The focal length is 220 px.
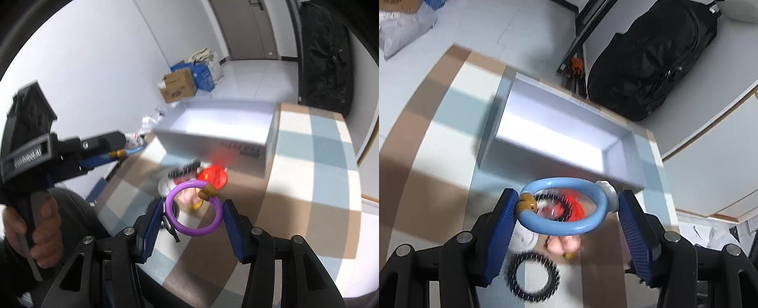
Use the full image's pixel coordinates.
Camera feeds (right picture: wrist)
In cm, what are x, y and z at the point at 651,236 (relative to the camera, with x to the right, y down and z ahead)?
(3.1, 3.1, 7.5)

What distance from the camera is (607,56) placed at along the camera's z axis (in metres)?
0.659

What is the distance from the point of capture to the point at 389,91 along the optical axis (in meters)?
0.578

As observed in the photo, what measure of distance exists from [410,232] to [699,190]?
2.999ft

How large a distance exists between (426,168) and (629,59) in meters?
0.540

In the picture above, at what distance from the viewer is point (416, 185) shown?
168 mm

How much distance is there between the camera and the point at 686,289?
4.7 centimetres

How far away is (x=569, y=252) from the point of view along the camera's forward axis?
20.7 centimetres

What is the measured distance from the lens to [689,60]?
463 millimetres

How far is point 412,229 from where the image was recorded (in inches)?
5.76

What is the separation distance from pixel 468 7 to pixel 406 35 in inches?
26.38

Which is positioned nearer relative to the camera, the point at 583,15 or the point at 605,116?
the point at 605,116

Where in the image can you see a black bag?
[653, 65]

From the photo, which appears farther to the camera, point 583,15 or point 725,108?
point 583,15

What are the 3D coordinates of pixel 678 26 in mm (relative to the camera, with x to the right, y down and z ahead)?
(273, -311, 423)

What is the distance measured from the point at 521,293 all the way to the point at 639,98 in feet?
1.758

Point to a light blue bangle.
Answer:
(596, 220)

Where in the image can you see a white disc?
(523,238)

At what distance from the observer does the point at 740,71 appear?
1.223ft

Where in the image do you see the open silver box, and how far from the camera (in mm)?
(553, 130), 304 mm

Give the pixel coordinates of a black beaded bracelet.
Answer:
(532,279)

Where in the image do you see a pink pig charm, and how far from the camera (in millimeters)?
(564, 246), 205 millimeters

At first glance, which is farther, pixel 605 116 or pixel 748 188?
pixel 748 188
